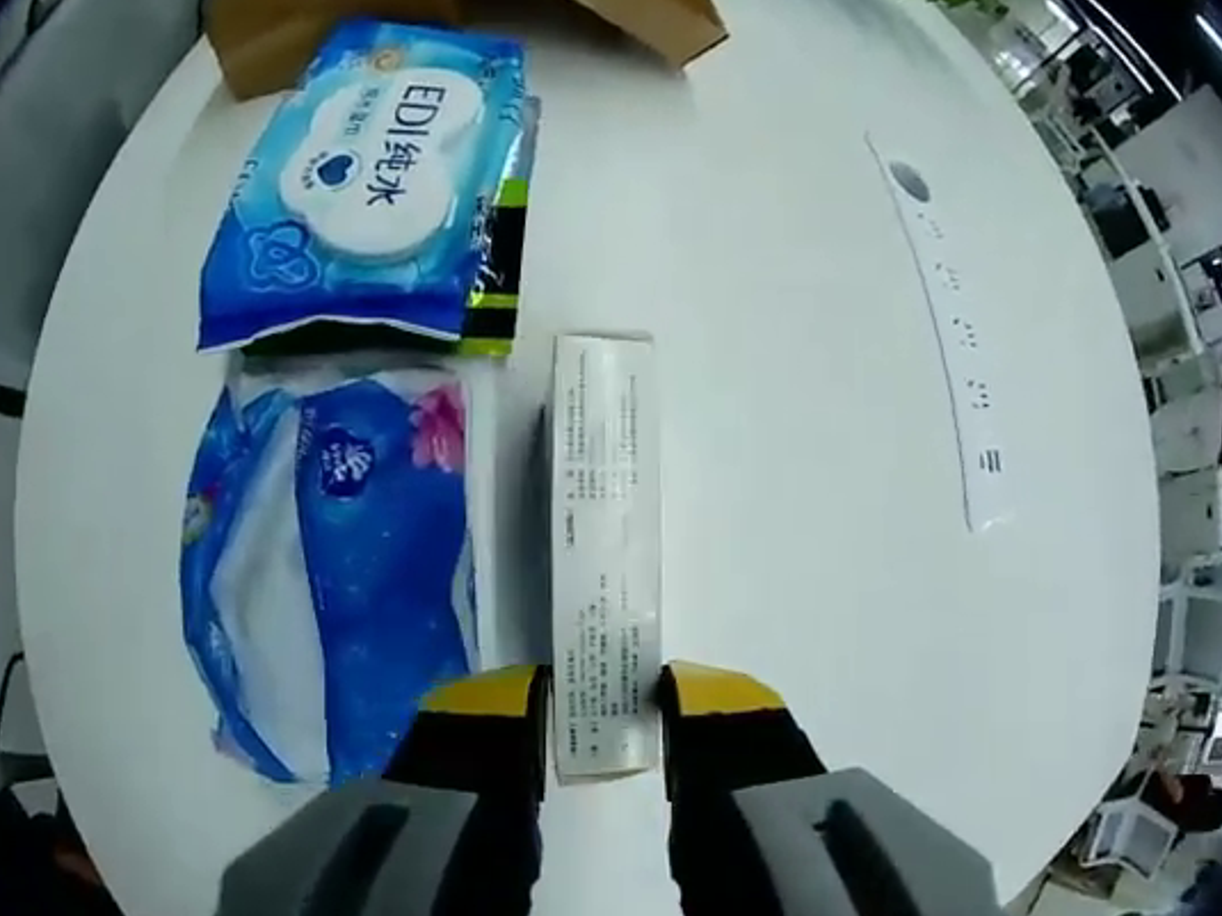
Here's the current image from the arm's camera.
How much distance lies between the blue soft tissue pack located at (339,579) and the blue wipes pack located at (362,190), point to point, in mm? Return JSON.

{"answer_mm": 134}

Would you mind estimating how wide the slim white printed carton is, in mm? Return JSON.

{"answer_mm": 27}

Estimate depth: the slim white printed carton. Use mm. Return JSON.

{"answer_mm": 117}

